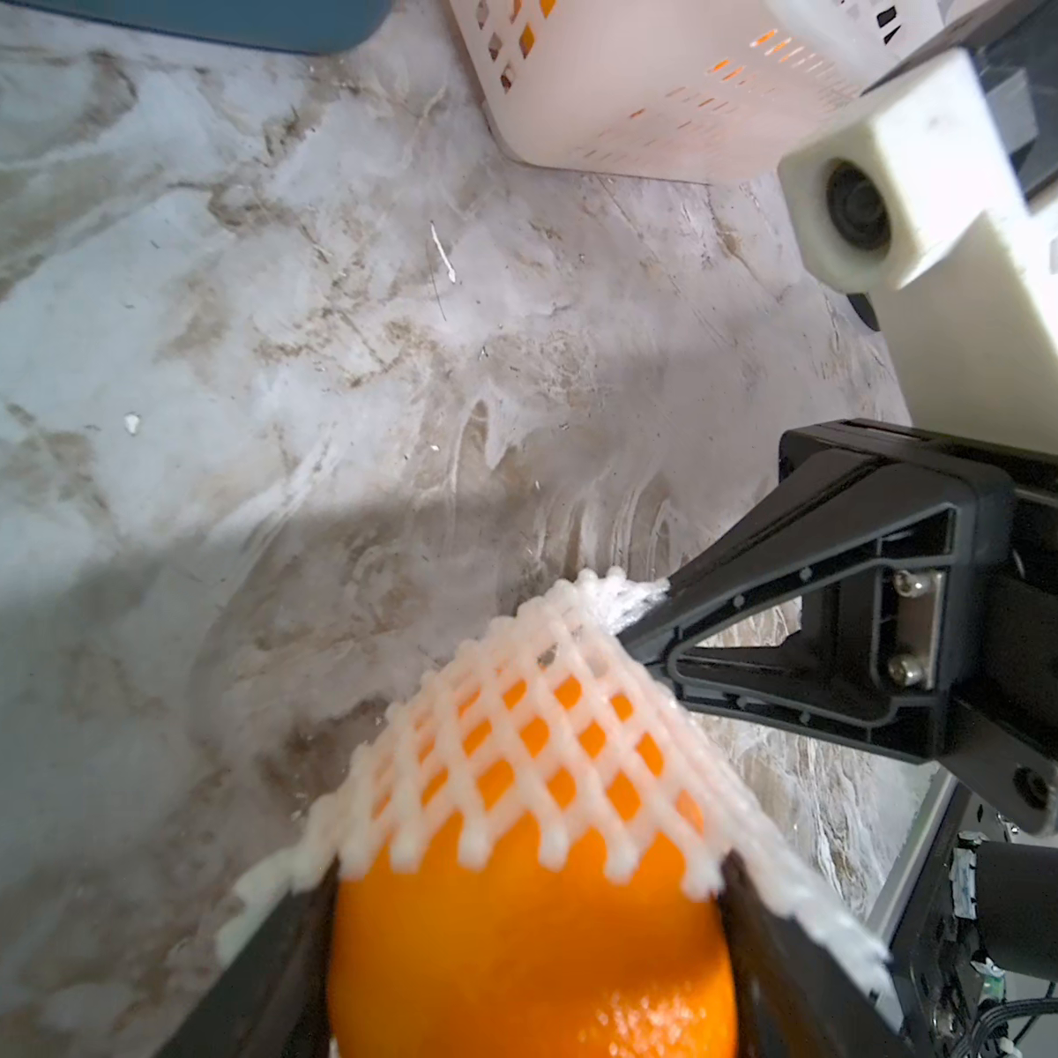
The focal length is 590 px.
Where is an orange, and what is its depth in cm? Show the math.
Pixel: (513, 957)
Edges: (333, 936), (723, 936)
Size in the image = 723 - 333 = 390 px
Physical size ≈ 5.1 cm
Depth = focal length × physical size / size in the image = 590 × 5.1 / 390 = 7.7 cm
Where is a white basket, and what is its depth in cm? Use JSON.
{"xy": [672, 90], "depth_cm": 17.8}
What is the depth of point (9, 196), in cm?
11.6
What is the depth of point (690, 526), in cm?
25.0
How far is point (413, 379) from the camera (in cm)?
17.1
